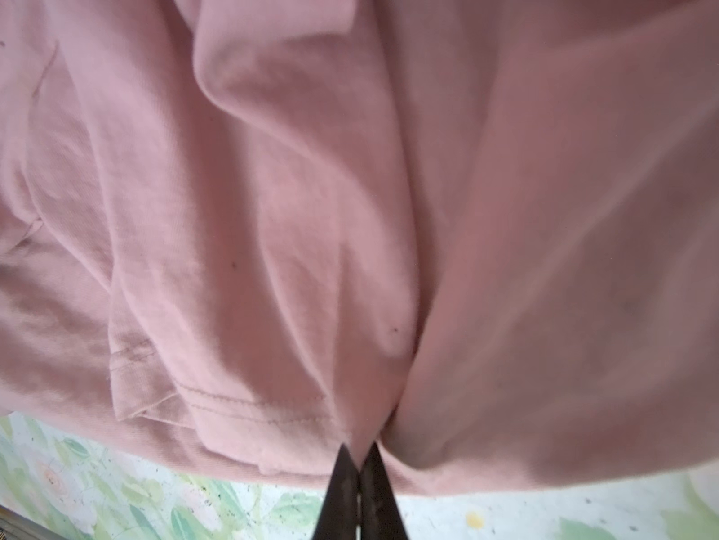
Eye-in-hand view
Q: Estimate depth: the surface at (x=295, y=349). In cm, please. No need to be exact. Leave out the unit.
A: 10
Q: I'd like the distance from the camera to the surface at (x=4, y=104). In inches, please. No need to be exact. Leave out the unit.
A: 5
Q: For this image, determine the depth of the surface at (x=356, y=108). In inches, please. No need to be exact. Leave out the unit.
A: 3
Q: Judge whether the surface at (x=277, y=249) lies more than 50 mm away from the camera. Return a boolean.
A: True
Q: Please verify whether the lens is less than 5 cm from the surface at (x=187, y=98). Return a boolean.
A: False
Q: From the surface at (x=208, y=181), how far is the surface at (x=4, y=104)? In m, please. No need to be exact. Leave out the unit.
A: 0.11
